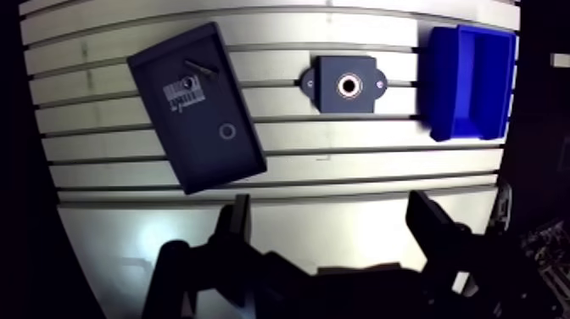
How far do you reckon the white label at <182, 92> is from the dark flat tray at <209, 165>?
a) 2.7 in
b) 4.5 in
b

What's the actual width across the dark grey housing at <329, 97>?
a) 4.3 in
b) 3.0 in
b

Find the distance between the dark grey housing at <329, 97> and the camera.
a) 16.1 in
b) 26.4 in
a

